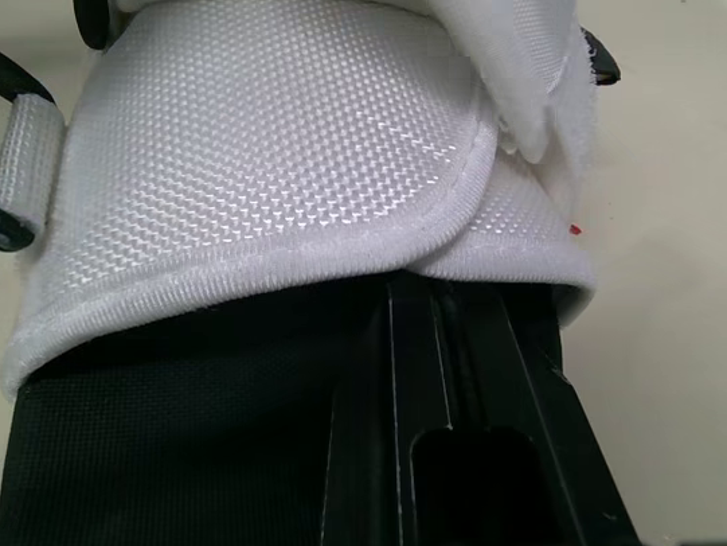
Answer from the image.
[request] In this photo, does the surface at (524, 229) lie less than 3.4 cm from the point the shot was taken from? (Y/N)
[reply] N
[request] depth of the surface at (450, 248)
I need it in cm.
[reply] 7.3 cm
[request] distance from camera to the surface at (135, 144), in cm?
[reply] 8.7 cm
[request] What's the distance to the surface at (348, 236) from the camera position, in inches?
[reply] 2.7 in
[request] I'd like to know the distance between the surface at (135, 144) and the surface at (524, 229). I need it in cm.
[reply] 6.4 cm
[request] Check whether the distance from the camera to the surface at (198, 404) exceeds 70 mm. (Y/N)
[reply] Y
